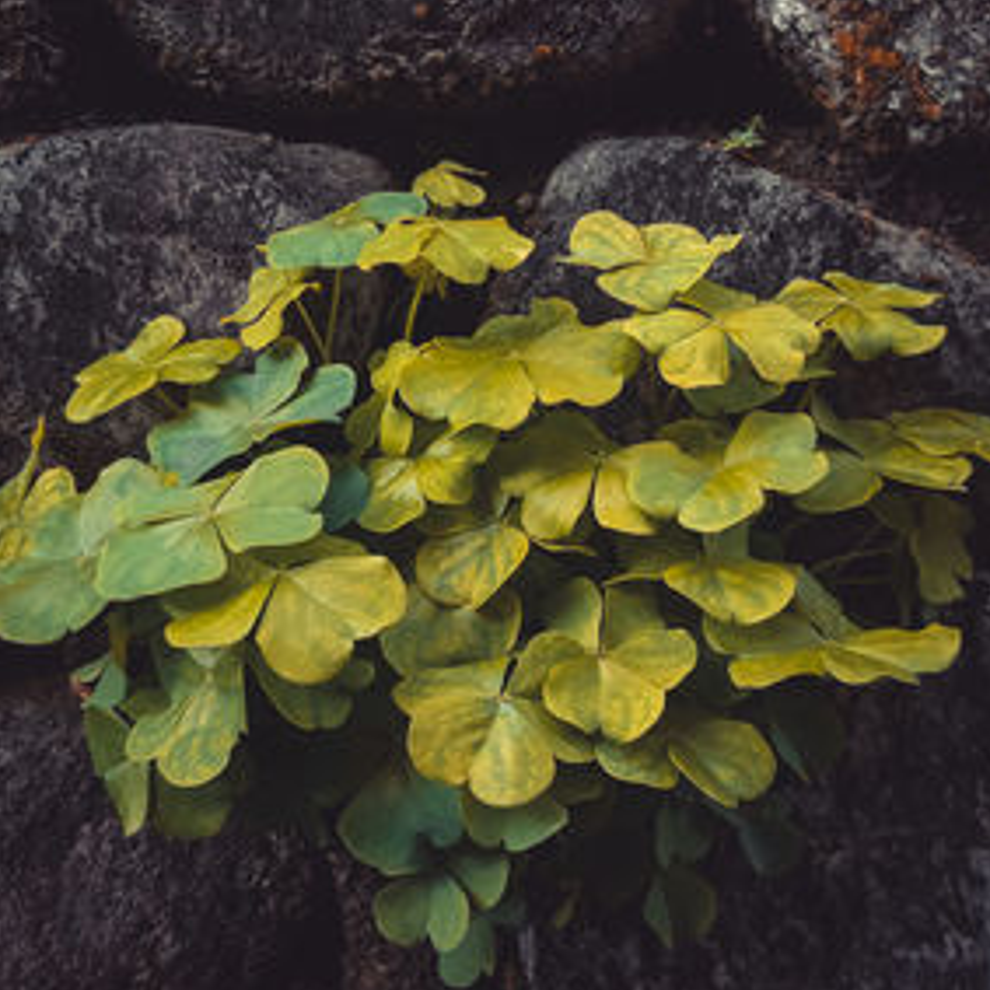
Q1. What distance is there between the rock at [820, 239] and the leaf at [519, 369], in inches? Leave out the unit.
A1. 3.8

Q2. Given the rock at [820, 239] and the clover-shaped leaf at [295, 606], return the one closer to the camera.
A2. clover-shaped leaf

Q3. How long is the clover-shaped leaf at [295, 606], measured along its longest visible side, in inches? Leave out the unit.
A3. 1.6

